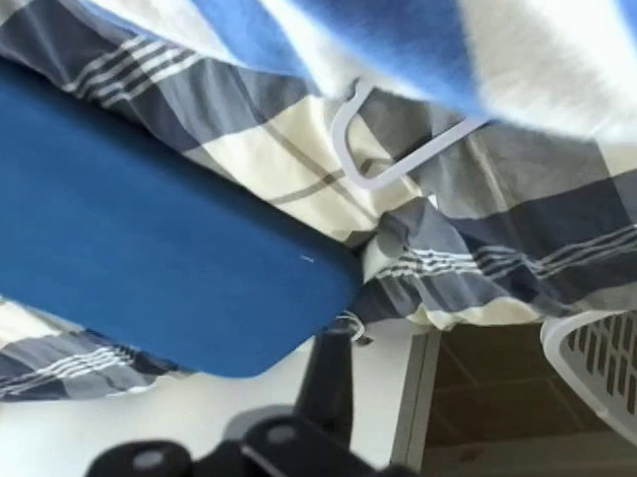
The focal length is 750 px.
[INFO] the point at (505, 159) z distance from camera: 59 cm.
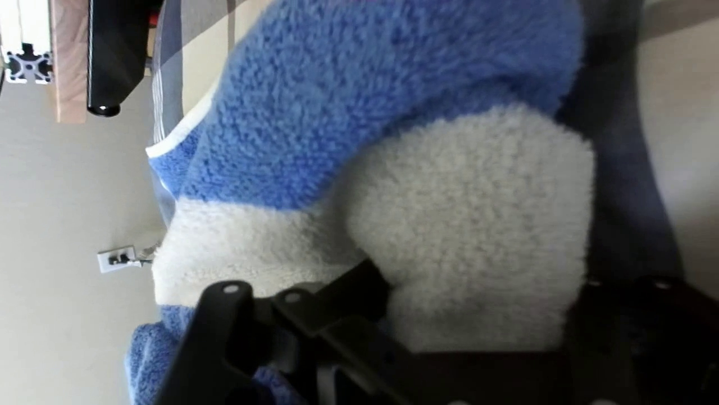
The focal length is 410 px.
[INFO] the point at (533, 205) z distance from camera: 10 cm.
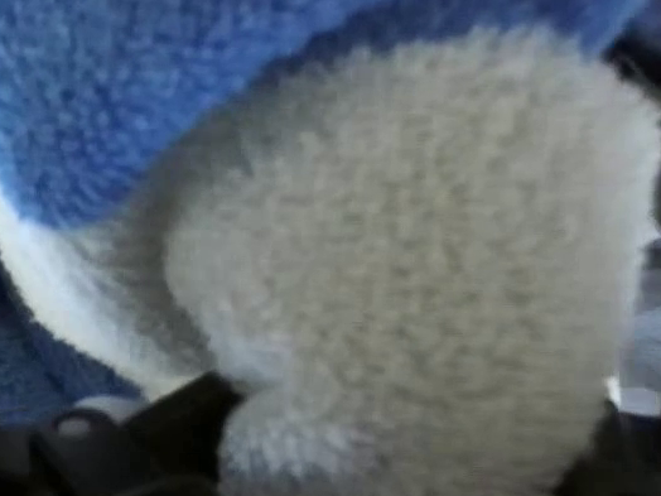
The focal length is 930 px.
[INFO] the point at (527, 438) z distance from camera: 11 cm.
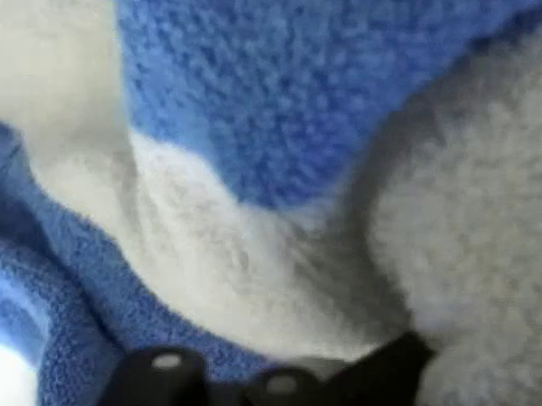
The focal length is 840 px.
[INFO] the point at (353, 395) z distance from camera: 12 cm.
